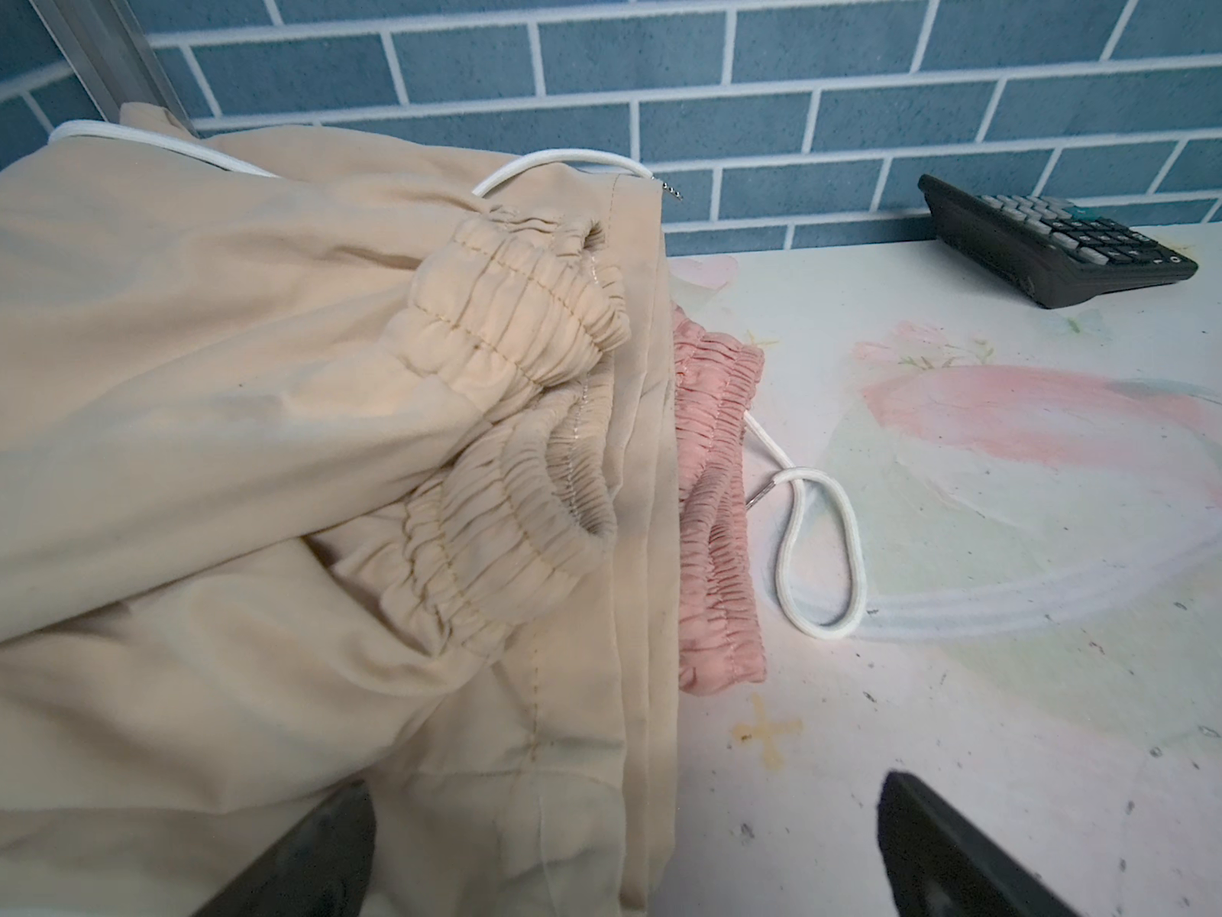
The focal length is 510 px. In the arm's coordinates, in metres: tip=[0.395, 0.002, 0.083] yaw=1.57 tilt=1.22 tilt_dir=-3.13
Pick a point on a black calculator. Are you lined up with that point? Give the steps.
Black calculator: at (1052, 241)
Spot straight below the gripper: (626, 875)
Gap right in the picture ≈ 0.270 m
Gap up in the picture ≈ 0.296 m
Picture right, in the arm's axes = (cos(yaw), sin(yaw)) = (cos(1.57), sin(1.57)) = (0.001, 1.000)
Picture up, in the arm's axes = (-sin(yaw), cos(yaw)) = (-1.000, 0.001)
Move = gap right × picture right + gap up × picture up = 0.270 × (0.001, 1.000) + 0.296 × (-1.000, 0.001) = (-0.296, 0.270) m
Target = tip + move = (0.395, 0.002) + (-0.296, 0.270) = (0.099, 0.272) m
Distance to move = √((-0.296)² + 0.270²) = 0.401 m
Lined up (within 0.02 m)? 0.401 ≥ 0.02, so no
